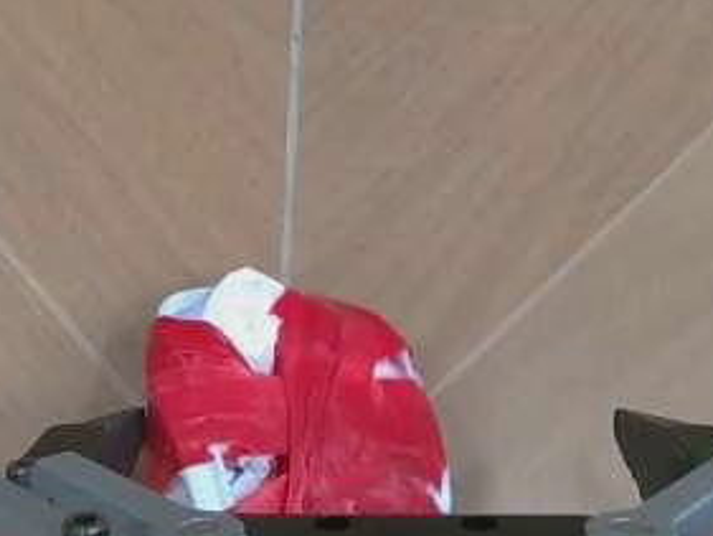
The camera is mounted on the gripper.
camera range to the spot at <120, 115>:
10 inches.
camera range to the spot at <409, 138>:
11 inches.
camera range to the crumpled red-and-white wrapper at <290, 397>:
8 inches.
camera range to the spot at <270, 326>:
8 inches.
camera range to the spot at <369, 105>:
11 inches.
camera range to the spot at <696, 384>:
11 inches.
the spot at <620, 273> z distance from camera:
11 inches.
